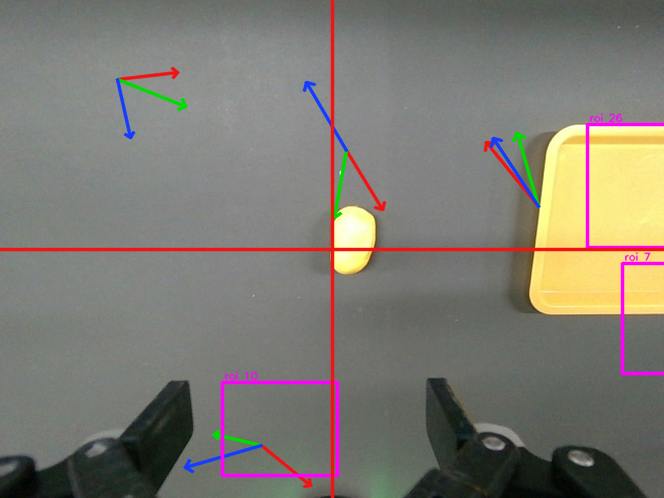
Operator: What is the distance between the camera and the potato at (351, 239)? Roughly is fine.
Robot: around 52 cm
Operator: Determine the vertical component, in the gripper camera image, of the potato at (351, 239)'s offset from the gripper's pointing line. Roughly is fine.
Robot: up by 5 cm
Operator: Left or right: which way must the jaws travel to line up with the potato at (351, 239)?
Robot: right
